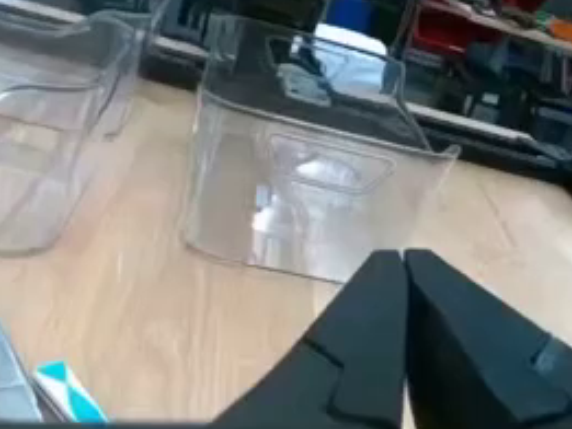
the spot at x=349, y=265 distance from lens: 454 millimeters
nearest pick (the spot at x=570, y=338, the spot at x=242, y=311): the spot at x=242, y=311
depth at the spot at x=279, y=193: 427 millimeters
